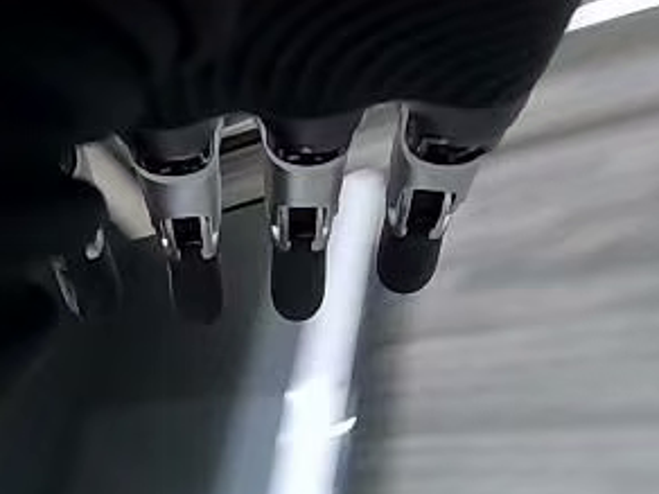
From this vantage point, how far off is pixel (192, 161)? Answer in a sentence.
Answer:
It's about 5.5 inches away.
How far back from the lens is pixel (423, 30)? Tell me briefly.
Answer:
Maybe 2.8 inches.
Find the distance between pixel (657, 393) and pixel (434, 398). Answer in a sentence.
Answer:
That's roughly 7.5 inches.
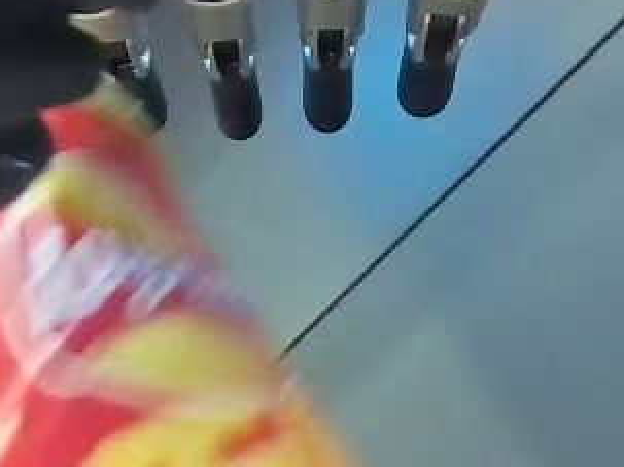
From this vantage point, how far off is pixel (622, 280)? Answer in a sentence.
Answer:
It's about 10.5 inches away.
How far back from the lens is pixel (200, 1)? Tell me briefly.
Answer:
Maybe 4.6 inches.
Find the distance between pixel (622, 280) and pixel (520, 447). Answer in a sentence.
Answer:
That's roughly 3.1 inches.
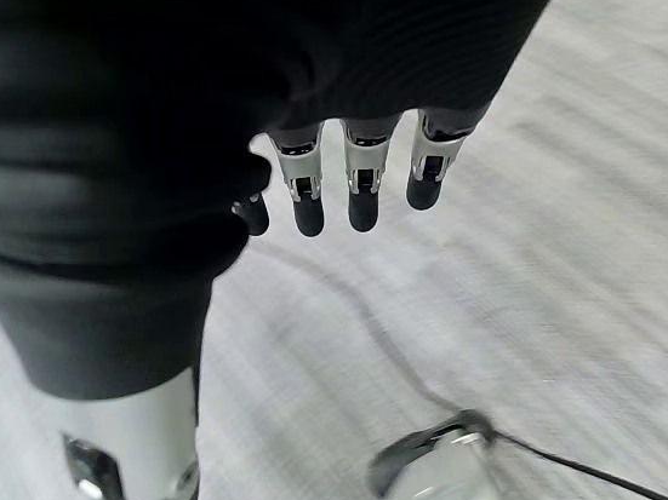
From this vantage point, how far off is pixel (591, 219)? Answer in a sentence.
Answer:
It's about 24.9 inches away.
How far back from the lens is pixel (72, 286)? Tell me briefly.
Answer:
Maybe 4.0 inches.
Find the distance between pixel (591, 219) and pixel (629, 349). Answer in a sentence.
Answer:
That's roughly 8.2 inches.
